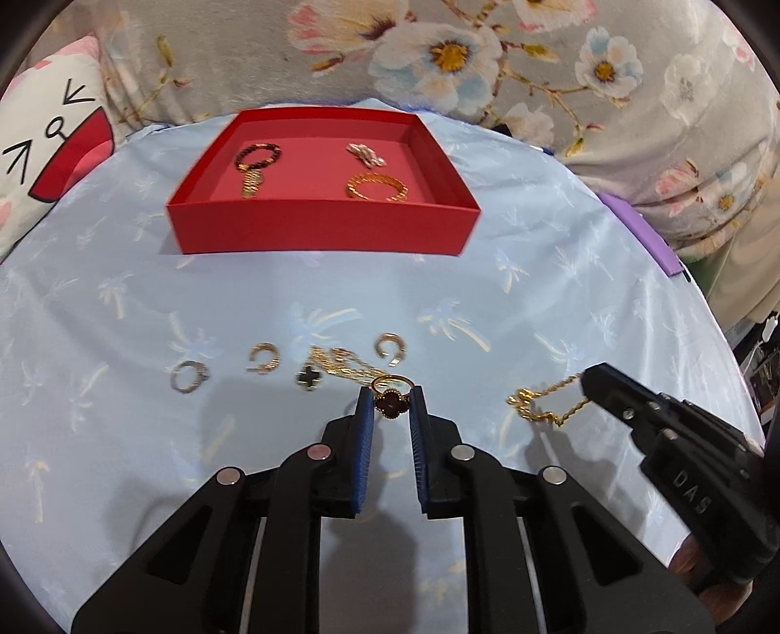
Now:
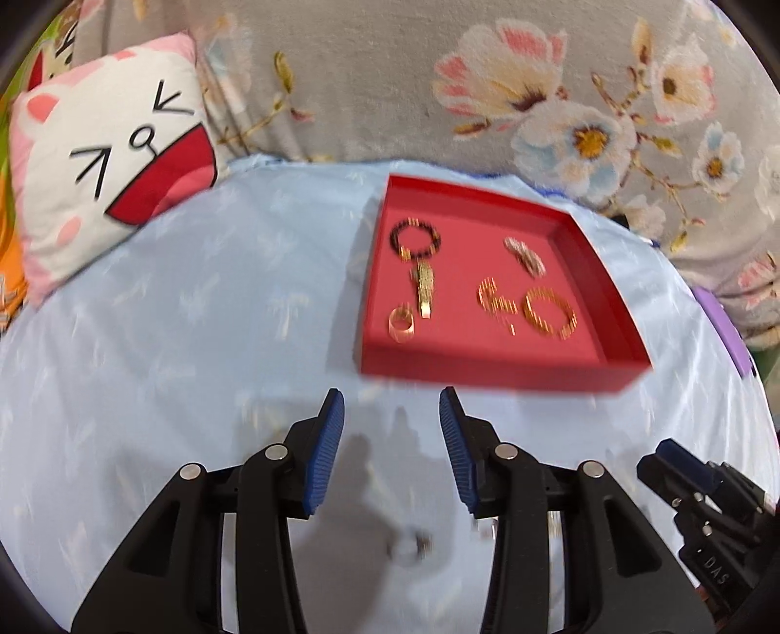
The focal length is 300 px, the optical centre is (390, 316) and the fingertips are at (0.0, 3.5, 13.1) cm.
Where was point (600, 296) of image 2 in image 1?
[435, 169]
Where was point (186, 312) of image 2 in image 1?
[79, 243]
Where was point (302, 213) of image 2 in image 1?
[173, 157]
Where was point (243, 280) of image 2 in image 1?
[120, 212]
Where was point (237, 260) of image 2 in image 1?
[119, 201]
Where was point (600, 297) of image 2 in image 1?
[435, 170]
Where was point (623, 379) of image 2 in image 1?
[460, 234]
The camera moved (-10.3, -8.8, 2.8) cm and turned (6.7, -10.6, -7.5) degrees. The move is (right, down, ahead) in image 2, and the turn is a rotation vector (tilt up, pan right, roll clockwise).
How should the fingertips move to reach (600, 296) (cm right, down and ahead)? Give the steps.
Same point in image 1: (435, 169)
Lens distortion: too large to triangulate
Depth by eye ~ 26.2 cm
Right of the camera ~ 22.4 cm
Down from the camera ~ -2.1 cm
From the fingertips = (right, down, depth) - fingertips = (22.4, -2.1, 26.2) - (0.0, 3.5, 13.1) = (22.4, -5.6, 13.1) cm
Would closing now pinch that exact spot? no
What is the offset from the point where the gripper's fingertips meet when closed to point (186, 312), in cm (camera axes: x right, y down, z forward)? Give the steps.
Same point in image 1: (79, 243)
Lens distortion: too large to triangulate
Depth by eye ~ 21.4 cm
Right of the camera ~ -17.5 cm
Down from the camera ~ -0.3 cm
From the fingertips = (right, down, depth) - fingertips = (-17.5, -0.3, 21.4) - (0.0, 3.5, 13.1) = (-17.5, -3.8, 8.3) cm
Would closing now pinch that exact spot? no
